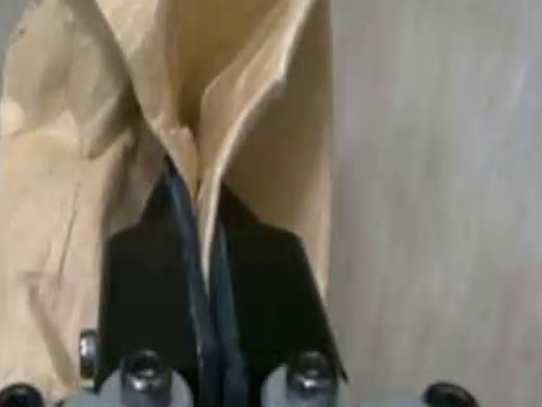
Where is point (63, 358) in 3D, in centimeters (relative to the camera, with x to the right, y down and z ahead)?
(-4.0, 2.3, 11.7)

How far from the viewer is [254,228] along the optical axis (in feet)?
0.41

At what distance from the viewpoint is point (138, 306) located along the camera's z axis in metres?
0.11

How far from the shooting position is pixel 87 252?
12.7cm

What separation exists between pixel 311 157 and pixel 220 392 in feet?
0.20

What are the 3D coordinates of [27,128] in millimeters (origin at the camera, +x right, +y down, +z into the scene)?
(-58, -14, 142)

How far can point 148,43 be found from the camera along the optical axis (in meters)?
0.13

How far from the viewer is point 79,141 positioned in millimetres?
138

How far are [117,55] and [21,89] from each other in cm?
2.8

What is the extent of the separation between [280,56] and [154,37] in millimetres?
26

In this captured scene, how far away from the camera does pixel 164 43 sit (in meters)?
0.13

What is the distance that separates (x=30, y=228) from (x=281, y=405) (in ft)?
0.22

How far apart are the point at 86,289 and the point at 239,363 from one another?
0.134 ft

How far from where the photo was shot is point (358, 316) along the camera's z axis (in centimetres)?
16.9

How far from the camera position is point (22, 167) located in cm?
13.7

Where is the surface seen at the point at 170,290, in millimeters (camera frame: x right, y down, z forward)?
(-18, 12, 110)

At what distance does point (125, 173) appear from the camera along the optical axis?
0.14 metres
